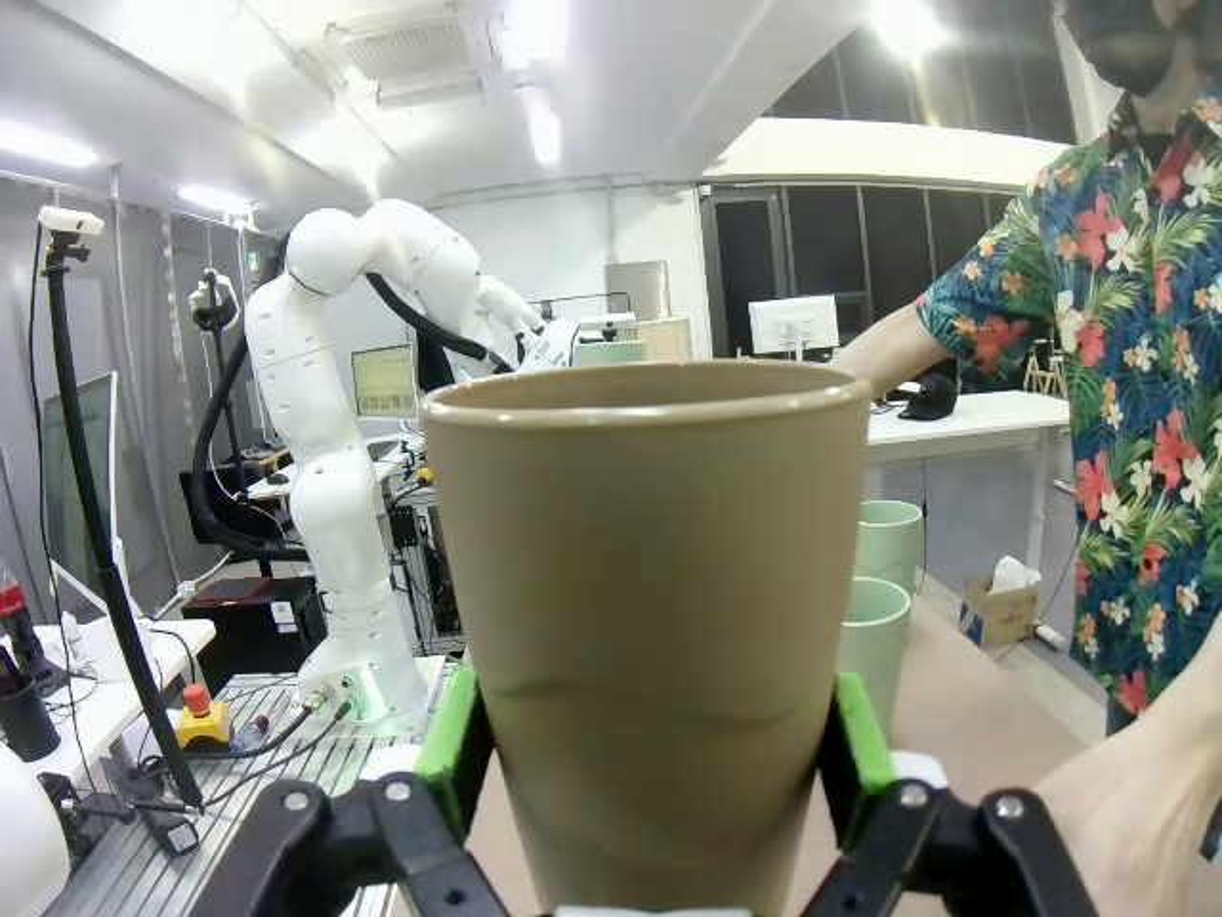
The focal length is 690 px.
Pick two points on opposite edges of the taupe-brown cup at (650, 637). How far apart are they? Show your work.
True size ≈ 5.8 cm
Edge pixels: (468, 637), (837, 637)
Apparent size = 837 − 468 = 369 px
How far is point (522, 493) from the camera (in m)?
0.09
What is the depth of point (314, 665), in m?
0.94
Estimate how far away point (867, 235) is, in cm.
608.2
